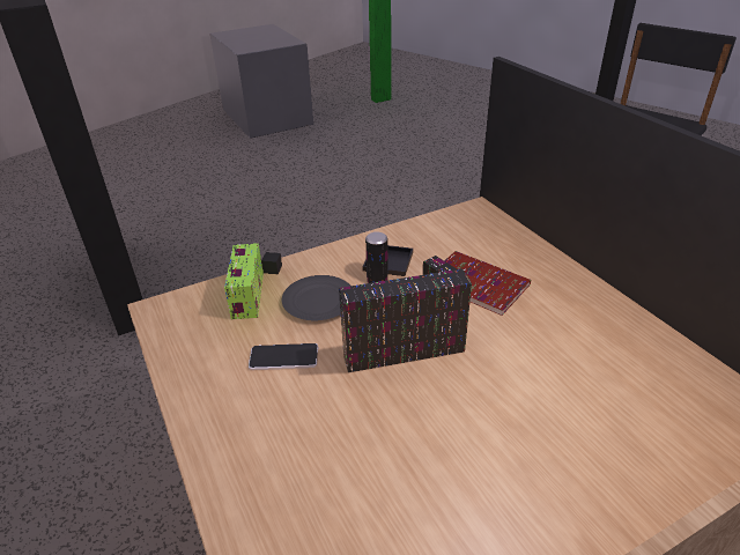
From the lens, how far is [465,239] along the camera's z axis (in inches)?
64.13

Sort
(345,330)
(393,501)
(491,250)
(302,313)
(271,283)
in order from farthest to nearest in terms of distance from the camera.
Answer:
1. (491,250)
2. (271,283)
3. (302,313)
4. (345,330)
5. (393,501)

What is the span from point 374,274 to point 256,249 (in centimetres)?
29.7

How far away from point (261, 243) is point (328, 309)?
154.6cm

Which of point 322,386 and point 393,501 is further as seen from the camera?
point 322,386

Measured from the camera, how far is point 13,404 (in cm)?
206.4

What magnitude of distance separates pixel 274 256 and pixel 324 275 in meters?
0.14

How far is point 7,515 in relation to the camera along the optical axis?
1.72 m

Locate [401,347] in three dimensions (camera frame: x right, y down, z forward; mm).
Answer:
(66, 146, 1221)

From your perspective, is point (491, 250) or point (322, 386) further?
point (491, 250)

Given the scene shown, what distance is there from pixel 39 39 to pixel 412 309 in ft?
4.56

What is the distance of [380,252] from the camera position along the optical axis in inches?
55.22

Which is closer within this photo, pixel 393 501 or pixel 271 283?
pixel 393 501

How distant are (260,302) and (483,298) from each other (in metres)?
0.54

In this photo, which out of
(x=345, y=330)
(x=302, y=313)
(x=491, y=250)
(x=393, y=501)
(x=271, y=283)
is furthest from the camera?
(x=491, y=250)

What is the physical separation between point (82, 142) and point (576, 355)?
1.63m

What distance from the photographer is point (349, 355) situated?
3.941 feet

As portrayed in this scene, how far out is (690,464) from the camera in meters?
1.03

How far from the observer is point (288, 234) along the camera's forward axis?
292.1 centimetres

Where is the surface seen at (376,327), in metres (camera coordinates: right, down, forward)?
(0.013, 0.101, 1.173)

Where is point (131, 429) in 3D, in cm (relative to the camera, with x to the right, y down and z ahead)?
(-80.0, 50.9, 196.1)

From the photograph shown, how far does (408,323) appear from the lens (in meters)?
1.19

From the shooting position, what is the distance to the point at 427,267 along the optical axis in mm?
1271
